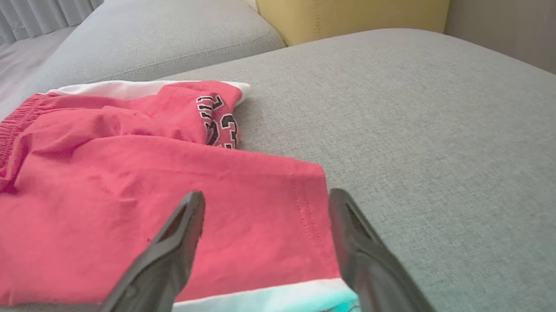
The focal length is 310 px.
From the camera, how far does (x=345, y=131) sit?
9.30 inches

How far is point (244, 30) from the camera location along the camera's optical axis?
0.652m

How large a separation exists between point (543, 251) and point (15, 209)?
0.949 feet

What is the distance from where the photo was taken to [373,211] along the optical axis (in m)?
0.175

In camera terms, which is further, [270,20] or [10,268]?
[270,20]

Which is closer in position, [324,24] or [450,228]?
[450,228]

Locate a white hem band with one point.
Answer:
(263,303)

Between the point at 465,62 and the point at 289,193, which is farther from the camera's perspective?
the point at 465,62

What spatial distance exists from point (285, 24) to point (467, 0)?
1.142 feet

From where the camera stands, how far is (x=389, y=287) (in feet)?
0.223

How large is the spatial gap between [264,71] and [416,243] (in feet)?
0.826

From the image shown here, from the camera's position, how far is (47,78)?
0.582m

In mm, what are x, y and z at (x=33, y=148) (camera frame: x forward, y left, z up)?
(197, 165, 5)

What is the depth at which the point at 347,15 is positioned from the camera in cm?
58.1

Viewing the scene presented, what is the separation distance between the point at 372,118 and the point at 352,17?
1.342ft

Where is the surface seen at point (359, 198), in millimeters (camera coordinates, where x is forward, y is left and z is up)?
(183, -48, -25)

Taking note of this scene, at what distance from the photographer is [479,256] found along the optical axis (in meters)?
0.150

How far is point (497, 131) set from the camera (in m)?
0.222
